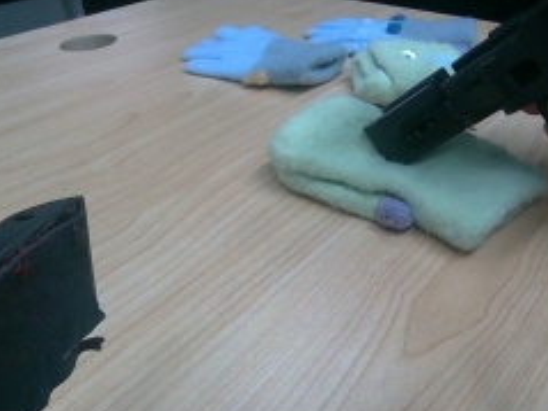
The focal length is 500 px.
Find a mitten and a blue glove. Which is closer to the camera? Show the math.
Mitten: at (462, 191), depth ~ 19.8 cm
Blue glove: at (253, 58), depth ~ 36.0 cm
Comparison: 19.8 < 36.0
Closer: mitten
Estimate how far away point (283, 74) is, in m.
0.325
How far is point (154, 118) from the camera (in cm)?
30.8
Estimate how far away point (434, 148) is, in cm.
20.7
